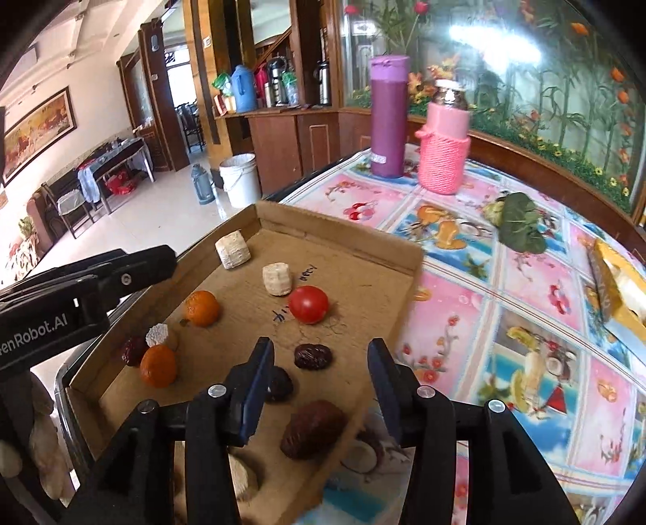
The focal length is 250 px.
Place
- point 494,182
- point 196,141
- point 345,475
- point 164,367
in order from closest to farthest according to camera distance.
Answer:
point 345,475
point 164,367
point 494,182
point 196,141

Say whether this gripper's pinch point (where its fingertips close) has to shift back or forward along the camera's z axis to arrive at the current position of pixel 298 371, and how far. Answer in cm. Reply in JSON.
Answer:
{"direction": "forward", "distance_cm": 4.6}

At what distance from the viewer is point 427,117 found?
11.64 inches

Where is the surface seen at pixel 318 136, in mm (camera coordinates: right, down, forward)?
(-4, -838, 1289)

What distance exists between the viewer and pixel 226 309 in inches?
8.62

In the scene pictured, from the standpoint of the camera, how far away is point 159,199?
2325mm

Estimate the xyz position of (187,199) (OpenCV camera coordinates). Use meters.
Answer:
(-1.337, -0.802, 2.171)

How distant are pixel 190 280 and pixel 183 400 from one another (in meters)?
0.127

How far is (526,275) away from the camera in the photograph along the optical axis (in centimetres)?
22.4

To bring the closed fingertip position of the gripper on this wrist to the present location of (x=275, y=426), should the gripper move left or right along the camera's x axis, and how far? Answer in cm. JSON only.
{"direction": "left", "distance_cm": 3.1}

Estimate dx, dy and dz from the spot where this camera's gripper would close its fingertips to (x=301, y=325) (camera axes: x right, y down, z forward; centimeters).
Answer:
(-1.6, 0.2, 7.4)

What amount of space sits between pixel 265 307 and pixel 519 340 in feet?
0.796

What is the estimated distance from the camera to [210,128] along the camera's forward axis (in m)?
1.752

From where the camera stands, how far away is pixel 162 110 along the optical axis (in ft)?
7.601

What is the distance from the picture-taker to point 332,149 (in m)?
1.356

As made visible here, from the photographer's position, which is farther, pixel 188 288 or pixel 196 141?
pixel 196 141

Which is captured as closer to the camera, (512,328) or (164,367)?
(164,367)

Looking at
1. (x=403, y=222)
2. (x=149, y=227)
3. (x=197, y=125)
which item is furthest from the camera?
(x=197, y=125)

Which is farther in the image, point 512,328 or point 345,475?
point 512,328

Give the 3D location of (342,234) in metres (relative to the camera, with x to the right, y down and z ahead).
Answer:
(0.024, -0.045, 0.250)

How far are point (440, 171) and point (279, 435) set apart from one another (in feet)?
1.296

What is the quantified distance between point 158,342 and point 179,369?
0.029 m

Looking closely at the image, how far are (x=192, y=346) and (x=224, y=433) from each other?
0.521 feet

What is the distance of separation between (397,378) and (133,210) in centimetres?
325.9

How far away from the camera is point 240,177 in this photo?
1683 millimetres

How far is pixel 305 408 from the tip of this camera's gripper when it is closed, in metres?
0.044

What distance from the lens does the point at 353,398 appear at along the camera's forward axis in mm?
159
